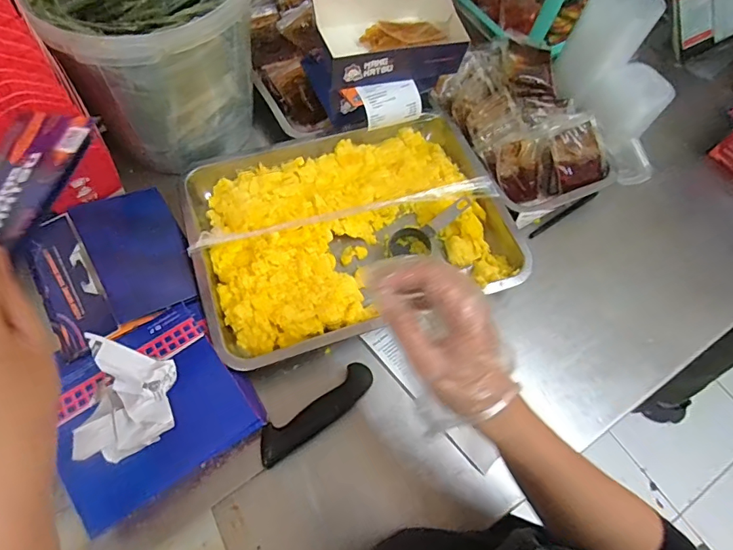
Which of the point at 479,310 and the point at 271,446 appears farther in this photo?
the point at 271,446

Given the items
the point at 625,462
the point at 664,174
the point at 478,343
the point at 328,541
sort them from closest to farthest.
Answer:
the point at 478,343, the point at 328,541, the point at 664,174, the point at 625,462

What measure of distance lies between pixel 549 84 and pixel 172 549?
2.475 feet

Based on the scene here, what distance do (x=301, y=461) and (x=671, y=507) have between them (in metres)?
1.327

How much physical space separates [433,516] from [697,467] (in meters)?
1.290

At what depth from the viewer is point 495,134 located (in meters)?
0.662

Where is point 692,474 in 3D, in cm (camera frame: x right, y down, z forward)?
(91.8, 56.4, 138.3)

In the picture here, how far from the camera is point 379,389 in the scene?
0.532 metres

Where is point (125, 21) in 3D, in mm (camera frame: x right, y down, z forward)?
(-279, -294, 513)

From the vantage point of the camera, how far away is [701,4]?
0.814 metres

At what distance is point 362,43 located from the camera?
2.066 ft

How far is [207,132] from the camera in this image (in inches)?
23.40

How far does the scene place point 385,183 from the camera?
25.64 inches

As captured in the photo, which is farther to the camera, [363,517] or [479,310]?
[363,517]

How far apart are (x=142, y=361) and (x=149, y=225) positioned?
0.204 metres

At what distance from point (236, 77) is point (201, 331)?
317mm

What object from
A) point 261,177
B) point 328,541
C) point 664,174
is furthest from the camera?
point 664,174

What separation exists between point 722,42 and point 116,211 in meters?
1.035

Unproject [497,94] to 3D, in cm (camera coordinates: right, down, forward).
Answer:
(19.2, -26.8, 68.9)

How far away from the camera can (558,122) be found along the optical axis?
673mm

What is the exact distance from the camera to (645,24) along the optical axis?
638 millimetres

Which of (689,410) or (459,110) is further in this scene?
(689,410)

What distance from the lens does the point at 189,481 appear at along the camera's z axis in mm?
467
